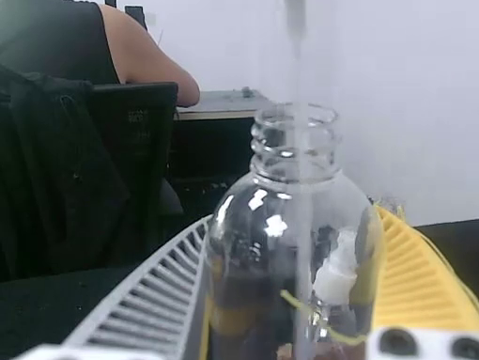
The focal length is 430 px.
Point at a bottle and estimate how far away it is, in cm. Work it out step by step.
Location: (251, 242)
Opposite edges: (206, 238), (381, 238)
Size in the image = 381 - 206 = 175 px
True size: about 4.2 cm
Distance = focal length * true size / size in the image = 430 * 4.2 / 175 = 10.3 cm
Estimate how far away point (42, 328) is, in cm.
35.0
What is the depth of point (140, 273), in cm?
9.6
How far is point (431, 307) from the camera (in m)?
0.088
